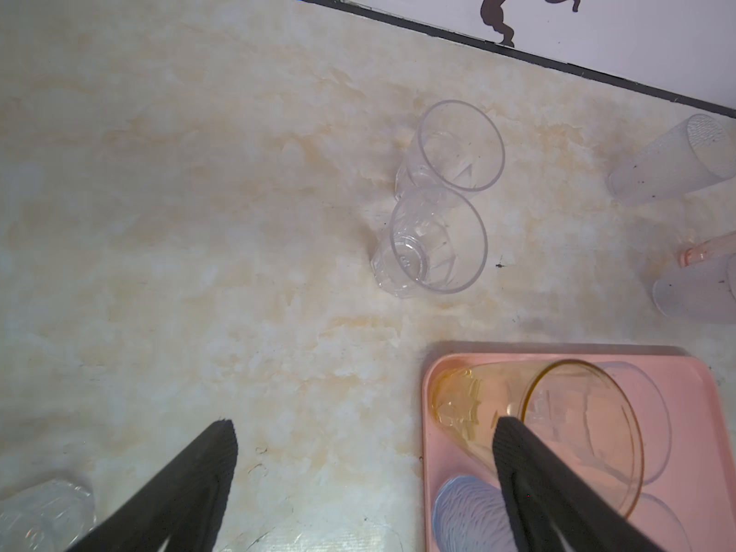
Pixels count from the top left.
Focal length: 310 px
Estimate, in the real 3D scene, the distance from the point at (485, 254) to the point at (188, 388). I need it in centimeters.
The distance is about 26.4 cm.
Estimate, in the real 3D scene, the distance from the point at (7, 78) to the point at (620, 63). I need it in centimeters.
The distance is about 78.8 cm.
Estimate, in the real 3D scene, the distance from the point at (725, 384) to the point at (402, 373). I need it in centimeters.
The distance is about 43.7 cm.
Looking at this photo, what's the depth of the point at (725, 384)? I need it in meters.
Around 0.408 m.
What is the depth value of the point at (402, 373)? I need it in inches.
Depth: 12.0 in.
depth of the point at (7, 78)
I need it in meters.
I'd say 0.263 m.
